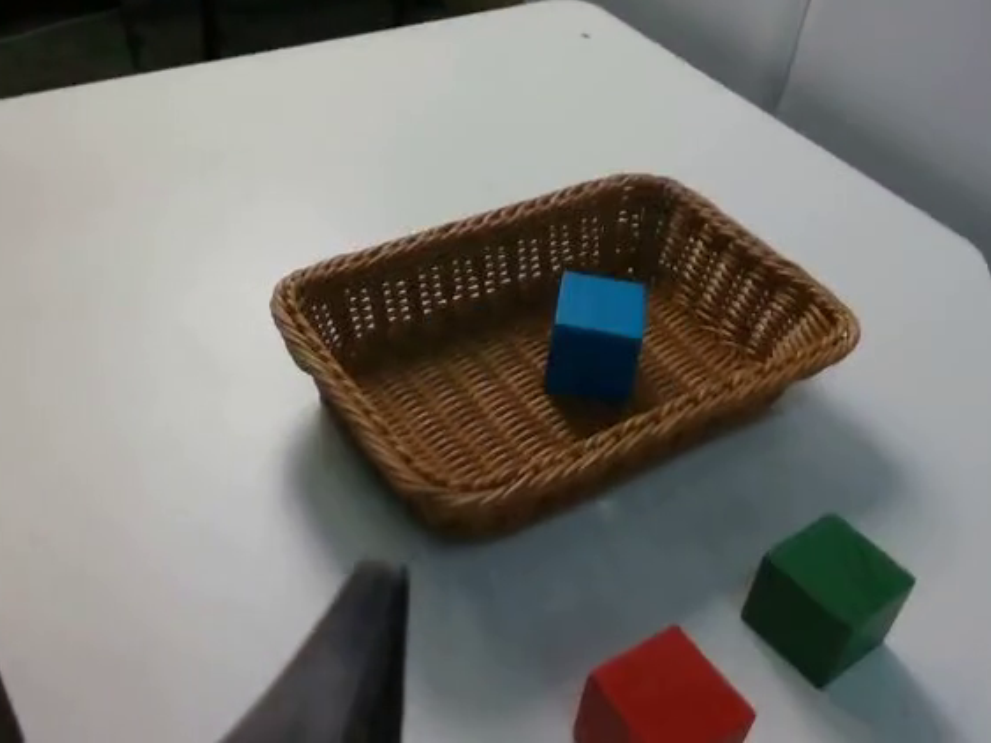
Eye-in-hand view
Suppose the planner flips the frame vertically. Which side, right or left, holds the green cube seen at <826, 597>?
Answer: right
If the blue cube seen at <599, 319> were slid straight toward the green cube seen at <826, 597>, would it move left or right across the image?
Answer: right
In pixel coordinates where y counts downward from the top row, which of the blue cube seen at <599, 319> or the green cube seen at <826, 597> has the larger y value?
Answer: the green cube
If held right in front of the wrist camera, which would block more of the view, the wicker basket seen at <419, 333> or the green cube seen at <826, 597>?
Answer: the wicker basket
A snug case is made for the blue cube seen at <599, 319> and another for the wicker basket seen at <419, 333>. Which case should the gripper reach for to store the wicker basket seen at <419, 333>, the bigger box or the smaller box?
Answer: the bigger box
